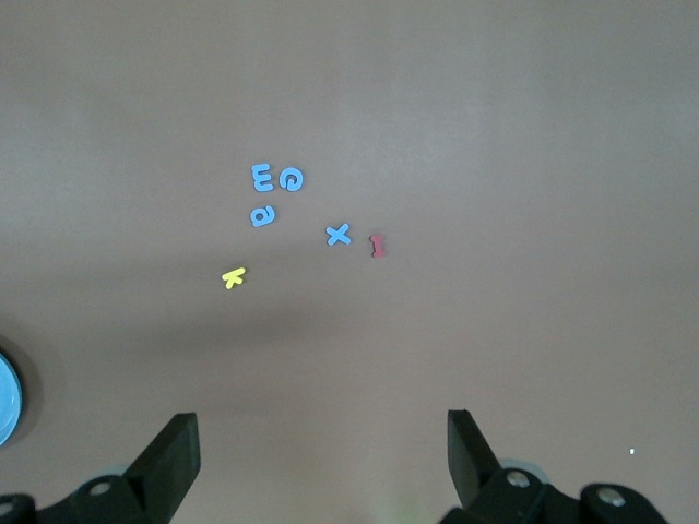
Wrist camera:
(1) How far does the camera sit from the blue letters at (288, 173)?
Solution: 57.9 cm.
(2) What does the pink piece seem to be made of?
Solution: It seems to be made of plastic or foam.
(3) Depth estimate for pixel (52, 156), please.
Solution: 56.7 cm.
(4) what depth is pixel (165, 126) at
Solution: 56.5 cm.
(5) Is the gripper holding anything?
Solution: No, the gripper's jaws are open and empty.
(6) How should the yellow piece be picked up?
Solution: Pinch it gently by its edges, since it is small and lies flat on the surface.
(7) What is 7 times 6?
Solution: 7 times 6 is 42.
